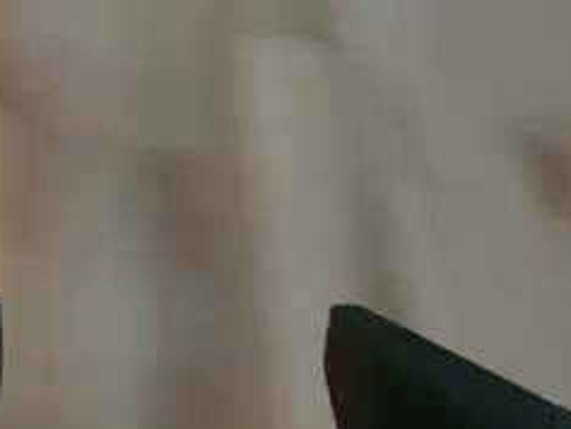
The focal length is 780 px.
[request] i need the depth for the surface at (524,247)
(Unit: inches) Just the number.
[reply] 11.4
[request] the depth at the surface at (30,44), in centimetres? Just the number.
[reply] 27.9
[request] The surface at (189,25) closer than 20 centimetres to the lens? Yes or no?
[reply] no
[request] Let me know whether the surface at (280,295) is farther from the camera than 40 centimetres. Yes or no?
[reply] no
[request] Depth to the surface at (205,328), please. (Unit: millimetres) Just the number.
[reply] 248
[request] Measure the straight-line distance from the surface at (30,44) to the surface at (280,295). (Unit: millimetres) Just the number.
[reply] 130
